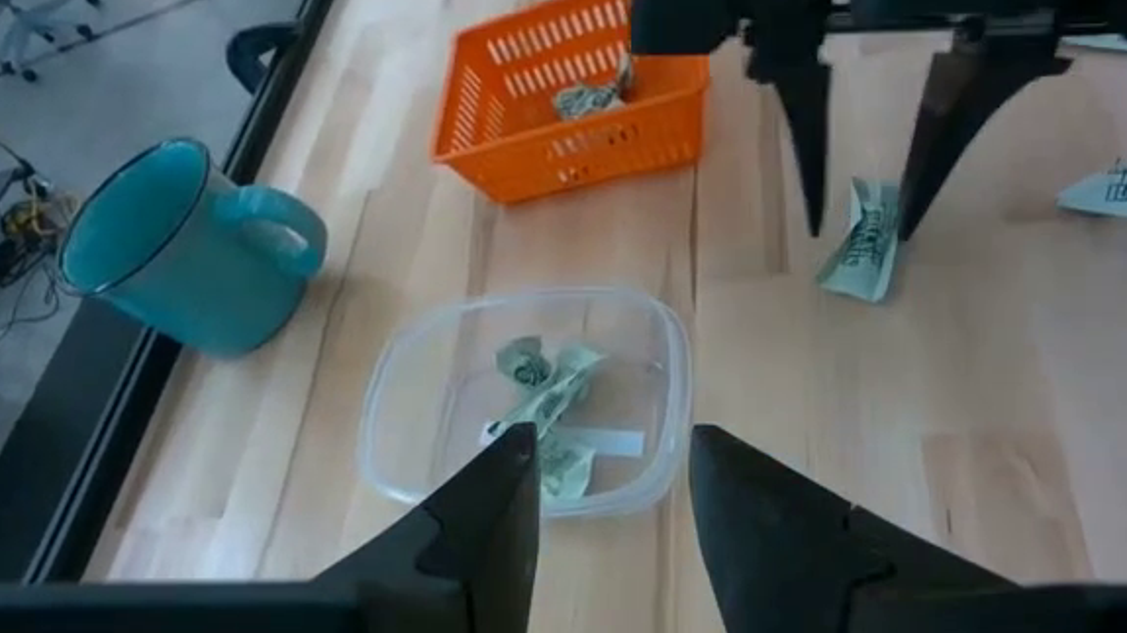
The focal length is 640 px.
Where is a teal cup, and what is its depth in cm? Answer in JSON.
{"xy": [196, 249], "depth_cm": 34.8}
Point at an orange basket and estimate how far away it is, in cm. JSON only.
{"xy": [528, 155], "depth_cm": 33.6}
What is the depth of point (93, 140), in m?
2.829
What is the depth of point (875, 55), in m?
0.336
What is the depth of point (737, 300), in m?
0.298
